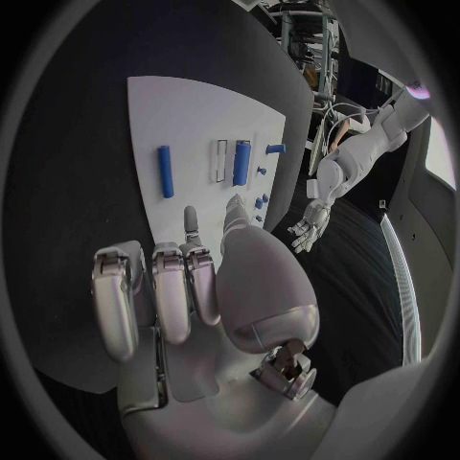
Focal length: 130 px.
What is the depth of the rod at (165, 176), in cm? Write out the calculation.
True size: about 4.9 cm
Edge pixels: (163, 146), (167, 197)
Size in the image = sqrt((167 - 163)^2 + (197 - 146)^2) = 51 px
Distance from the camera = focal length * true size / size in the image = 130 * 4.9 / 51 = 12.5 cm
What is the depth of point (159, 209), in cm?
15.7
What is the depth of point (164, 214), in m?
0.166
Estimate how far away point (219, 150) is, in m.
0.191
